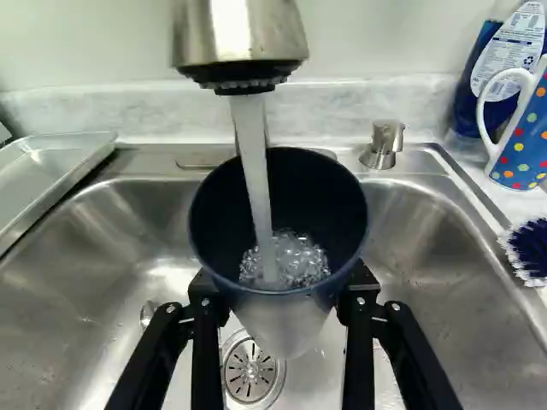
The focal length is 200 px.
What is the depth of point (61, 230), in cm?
27.9
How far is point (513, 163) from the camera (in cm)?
25.1
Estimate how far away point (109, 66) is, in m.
0.342
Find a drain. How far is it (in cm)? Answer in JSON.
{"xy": [253, 376], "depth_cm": 31.8}
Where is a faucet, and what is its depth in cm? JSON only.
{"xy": [379, 157], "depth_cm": 30.4}
